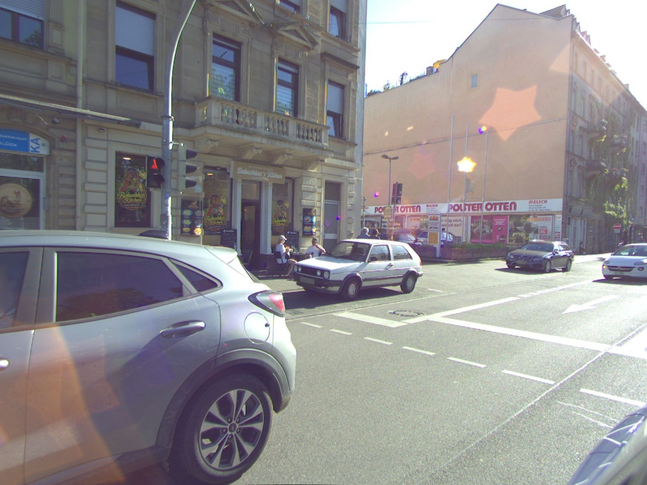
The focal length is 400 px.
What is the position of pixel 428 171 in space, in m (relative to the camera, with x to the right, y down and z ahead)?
(11.42, -7.58, 45.07)

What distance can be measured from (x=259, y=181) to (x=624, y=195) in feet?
165

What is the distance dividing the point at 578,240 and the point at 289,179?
34507 millimetres

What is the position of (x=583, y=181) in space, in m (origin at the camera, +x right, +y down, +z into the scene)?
(23.33, -5.32, 38.03)

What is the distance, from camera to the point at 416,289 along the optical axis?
1175 cm

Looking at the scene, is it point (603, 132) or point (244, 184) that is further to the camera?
point (603, 132)

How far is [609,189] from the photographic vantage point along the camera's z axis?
43.6 meters

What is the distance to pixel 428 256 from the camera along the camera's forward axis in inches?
874

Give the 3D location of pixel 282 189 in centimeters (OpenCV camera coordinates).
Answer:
(-166, -202, 1580)

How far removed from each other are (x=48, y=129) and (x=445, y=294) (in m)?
10.6

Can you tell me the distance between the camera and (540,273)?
60.7 ft

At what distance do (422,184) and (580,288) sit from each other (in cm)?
3323

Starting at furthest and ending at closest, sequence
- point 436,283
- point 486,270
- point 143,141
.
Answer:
point 486,270
point 436,283
point 143,141

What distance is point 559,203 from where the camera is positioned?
34985mm

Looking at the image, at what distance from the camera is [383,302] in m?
9.91

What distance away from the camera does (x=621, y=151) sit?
46.9m

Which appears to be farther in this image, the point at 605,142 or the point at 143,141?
the point at 605,142

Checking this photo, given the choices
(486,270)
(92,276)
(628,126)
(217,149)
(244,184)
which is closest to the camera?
(92,276)

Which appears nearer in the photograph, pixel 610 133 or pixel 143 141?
pixel 143 141

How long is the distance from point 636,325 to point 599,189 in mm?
40626

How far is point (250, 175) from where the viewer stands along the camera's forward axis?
1219cm

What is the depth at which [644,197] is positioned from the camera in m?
56.2

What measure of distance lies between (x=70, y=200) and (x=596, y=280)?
58.6 feet
